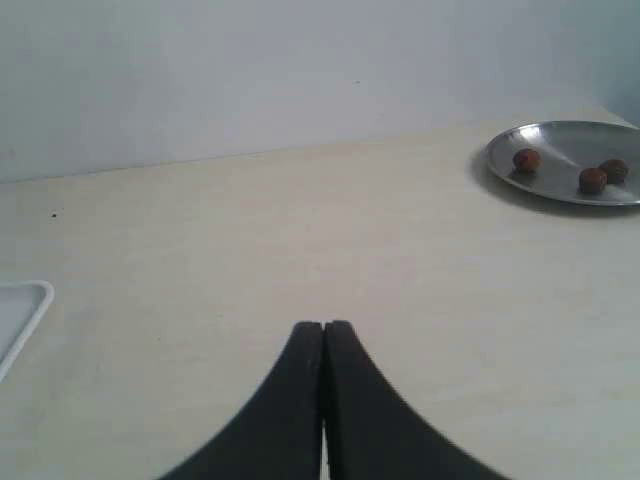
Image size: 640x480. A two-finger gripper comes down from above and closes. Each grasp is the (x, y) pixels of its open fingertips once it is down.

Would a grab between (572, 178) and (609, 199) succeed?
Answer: Yes

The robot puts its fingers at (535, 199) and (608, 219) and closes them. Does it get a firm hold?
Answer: No

